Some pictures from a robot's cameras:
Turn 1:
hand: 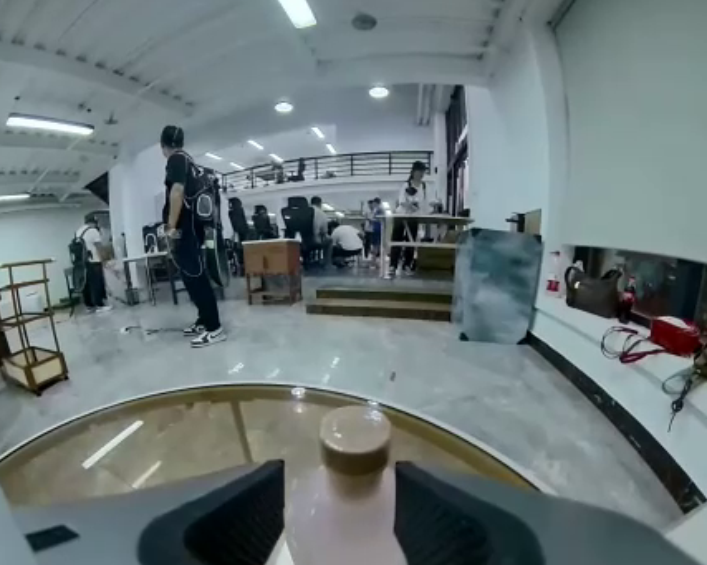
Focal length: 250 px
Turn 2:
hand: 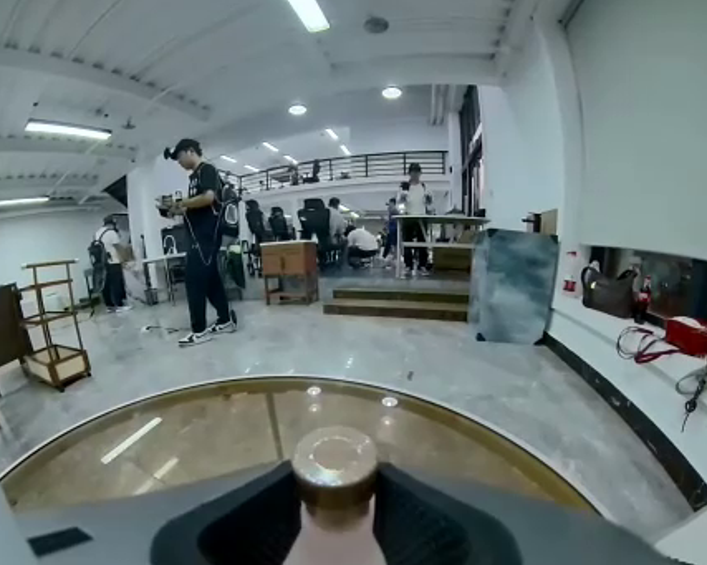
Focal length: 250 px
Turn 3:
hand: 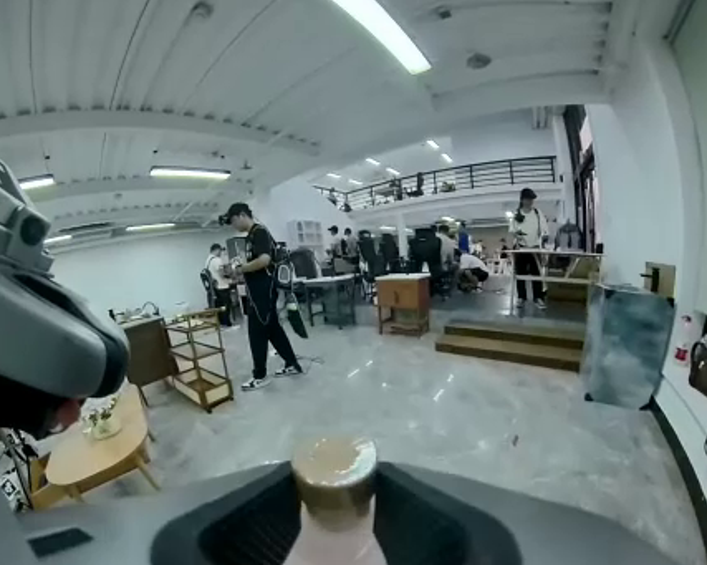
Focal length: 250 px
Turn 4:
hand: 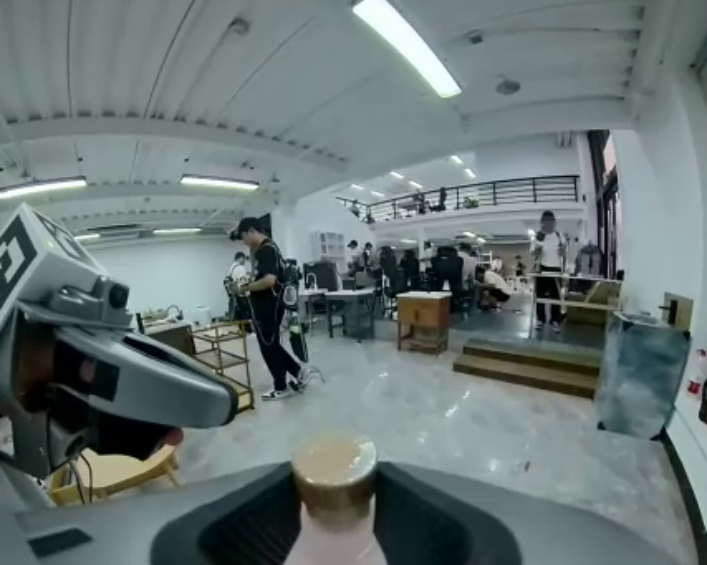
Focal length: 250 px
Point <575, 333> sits 102 inches from the camera.
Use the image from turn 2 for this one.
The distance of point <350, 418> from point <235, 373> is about 47 inches.
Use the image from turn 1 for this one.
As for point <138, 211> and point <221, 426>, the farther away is point <138, 211>.
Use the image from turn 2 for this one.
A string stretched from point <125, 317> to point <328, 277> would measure 116 inches.
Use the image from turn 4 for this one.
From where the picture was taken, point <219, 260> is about 226 inches away.
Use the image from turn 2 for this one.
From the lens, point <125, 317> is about 107 inches away.
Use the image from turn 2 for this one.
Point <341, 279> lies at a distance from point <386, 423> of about 119 inches.
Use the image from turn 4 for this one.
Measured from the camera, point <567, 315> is 120 inches away.
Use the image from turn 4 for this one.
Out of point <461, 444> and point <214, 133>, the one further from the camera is point <214, 133>.
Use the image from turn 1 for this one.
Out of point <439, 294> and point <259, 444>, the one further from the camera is point <439, 294>.
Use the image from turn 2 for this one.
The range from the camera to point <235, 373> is 49 inches.
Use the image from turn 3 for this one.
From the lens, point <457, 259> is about 166 inches away.
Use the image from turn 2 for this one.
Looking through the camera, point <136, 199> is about 148 inches away.
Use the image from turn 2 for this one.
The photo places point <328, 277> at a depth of 130 inches.
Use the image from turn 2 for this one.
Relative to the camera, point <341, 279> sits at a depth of 129 inches.
